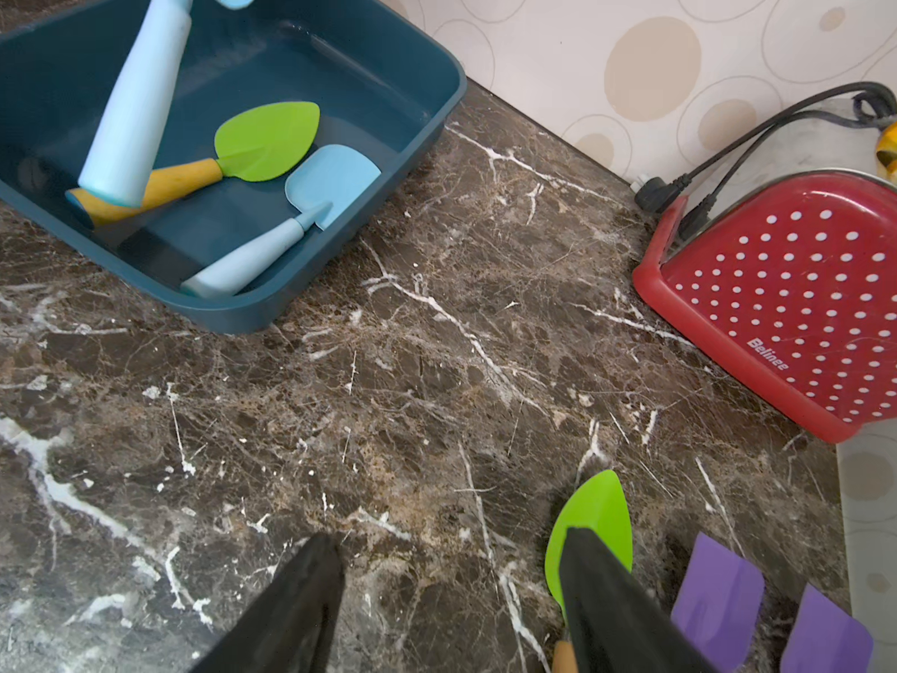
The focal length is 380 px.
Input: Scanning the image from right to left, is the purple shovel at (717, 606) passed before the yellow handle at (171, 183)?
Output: Yes
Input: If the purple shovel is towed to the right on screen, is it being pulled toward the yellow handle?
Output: No
